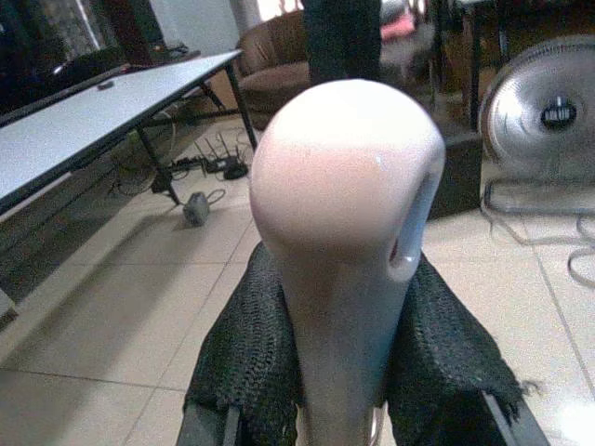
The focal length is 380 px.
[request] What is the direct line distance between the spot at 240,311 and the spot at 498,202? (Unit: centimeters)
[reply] about 132 cm
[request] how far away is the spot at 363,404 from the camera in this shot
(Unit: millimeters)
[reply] about 72 mm
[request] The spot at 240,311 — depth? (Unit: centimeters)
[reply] about 6 cm
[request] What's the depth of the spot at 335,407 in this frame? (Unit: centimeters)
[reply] about 7 cm
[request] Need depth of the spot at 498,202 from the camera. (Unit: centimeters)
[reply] about 121 cm
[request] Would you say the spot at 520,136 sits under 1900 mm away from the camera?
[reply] yes
